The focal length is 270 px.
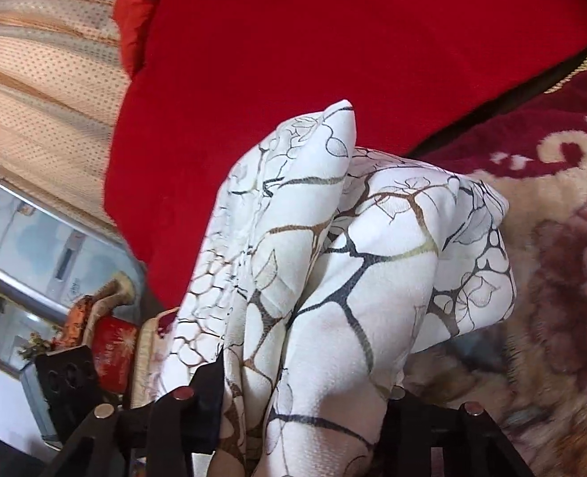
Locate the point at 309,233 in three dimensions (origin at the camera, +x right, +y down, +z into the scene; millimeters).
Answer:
(5, -2, 88)

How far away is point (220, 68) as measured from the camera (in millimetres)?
356

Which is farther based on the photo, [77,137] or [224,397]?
[77,137]

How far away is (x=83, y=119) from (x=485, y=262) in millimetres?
1187

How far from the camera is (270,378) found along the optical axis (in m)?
0.079

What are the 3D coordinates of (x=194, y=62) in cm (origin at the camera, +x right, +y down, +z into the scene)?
(-16.1, -30.2, 37.1)

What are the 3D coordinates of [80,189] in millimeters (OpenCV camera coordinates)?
(-1027, -267, 1022)

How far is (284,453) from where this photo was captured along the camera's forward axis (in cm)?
5.5

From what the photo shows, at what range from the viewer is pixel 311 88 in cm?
29.6

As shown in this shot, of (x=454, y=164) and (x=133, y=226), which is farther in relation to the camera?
(x=133, y=226)

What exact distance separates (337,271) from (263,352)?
0.115 feet

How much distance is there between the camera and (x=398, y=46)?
21.3 cm

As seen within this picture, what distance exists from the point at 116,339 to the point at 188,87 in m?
0.903

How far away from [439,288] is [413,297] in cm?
4.2

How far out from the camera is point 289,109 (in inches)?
12.96

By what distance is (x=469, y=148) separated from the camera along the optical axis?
7.61 inches

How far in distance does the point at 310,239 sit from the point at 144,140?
0.625 meters

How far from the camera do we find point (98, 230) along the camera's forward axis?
1.229 meters

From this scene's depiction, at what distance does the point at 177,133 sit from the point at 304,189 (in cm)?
49.4

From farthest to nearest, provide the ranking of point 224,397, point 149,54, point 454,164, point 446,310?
1. point 149,54
2. point 454,164
3. point 446,310
4. point 224,397

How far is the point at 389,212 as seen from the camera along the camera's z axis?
8.6cm

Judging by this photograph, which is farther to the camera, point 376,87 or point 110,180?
point 110,180

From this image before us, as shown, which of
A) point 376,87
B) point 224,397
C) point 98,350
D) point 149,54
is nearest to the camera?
point 224,397
